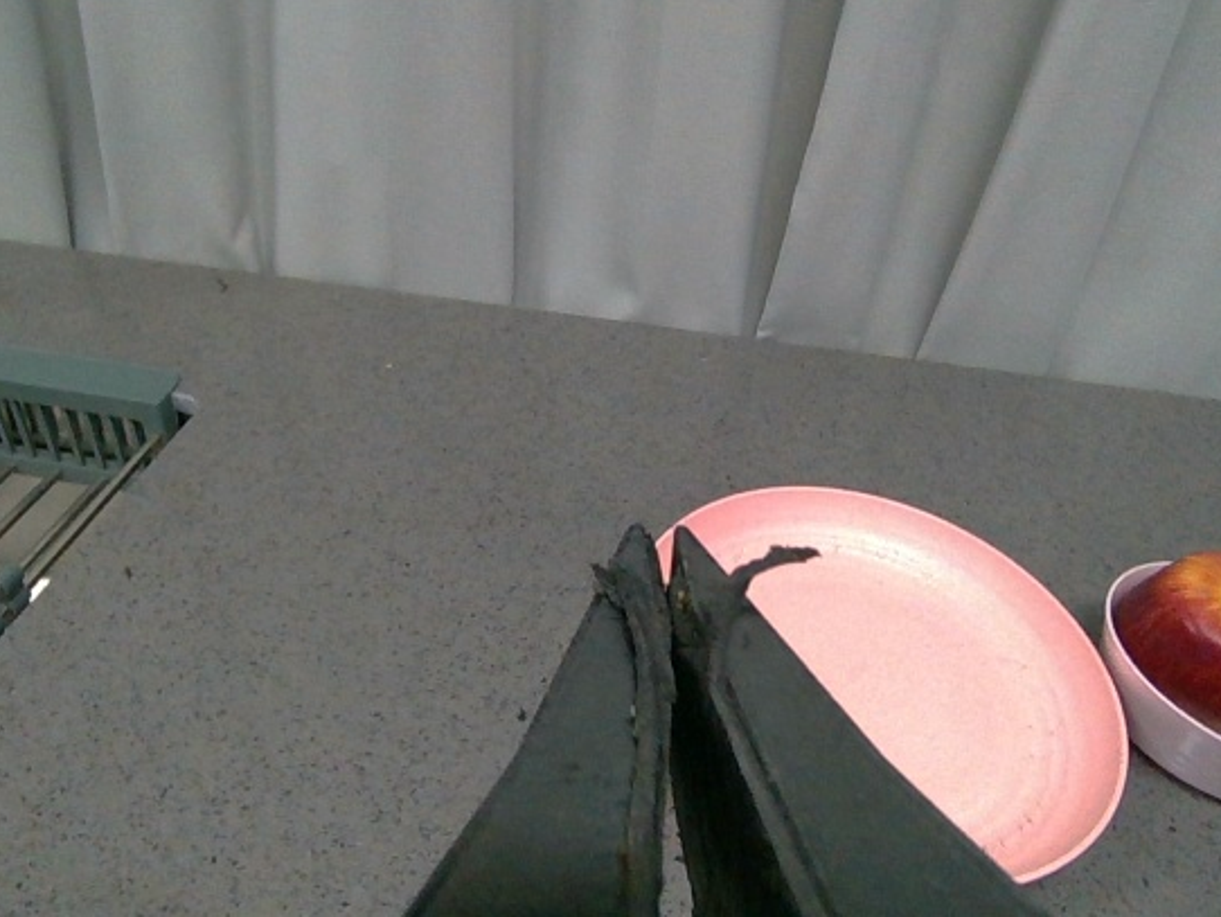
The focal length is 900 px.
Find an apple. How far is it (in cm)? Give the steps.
Pixel: (1201, 625)
Edges: (1198, 553), (1198, 715)
Size in the image = 715 - 553 = 162 px
Actual size: about 7.4 cm
Distance from the camera = focal length * actual size / size in the image = 900 * 7.4 / 162 = 41.1 cm
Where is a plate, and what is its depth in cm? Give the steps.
Pixel: (936, 640)
Edges: (782, 490), (1109, 816)
Size in the image = sqrt((1109 - 782)^2 + (816 - 490)^2) = 462 px
Actual size: about 21.5 cm
Distance from the camera = focal length * actual size / size in the image = 900 * 21.5 / 462 = 41.9 cm
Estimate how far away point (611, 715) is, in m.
0.070
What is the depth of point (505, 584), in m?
0.484
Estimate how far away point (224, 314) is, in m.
0.712
